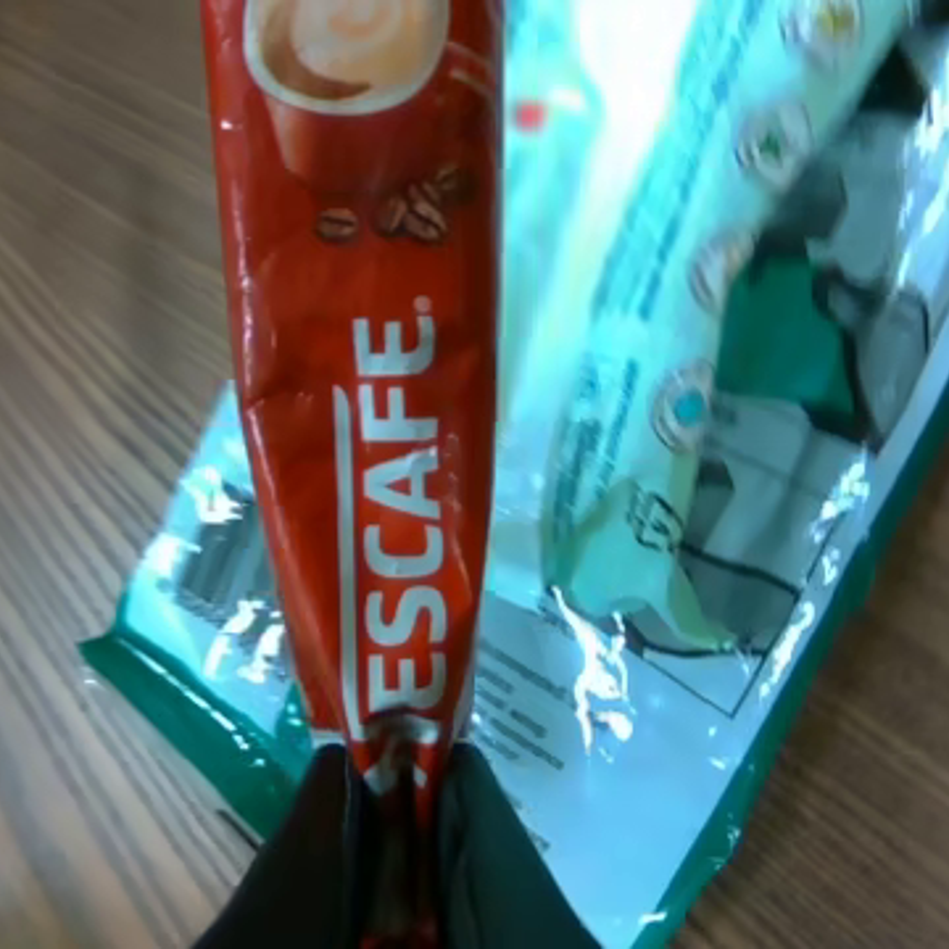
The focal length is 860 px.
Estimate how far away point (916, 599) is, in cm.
13.8
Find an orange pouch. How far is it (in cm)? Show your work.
Pixel: (354, 80)
Endpoints: (243, 415), (494, 415)
Apparent size = 494 − 243 = 251 px
Physical size ≈ 2.4 cm
Depth = focal length × physical size ÷ apparent size = 860 × 2.4 ÷ 251 = 8.2 cm
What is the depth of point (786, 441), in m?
0.14
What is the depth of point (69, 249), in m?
0.25
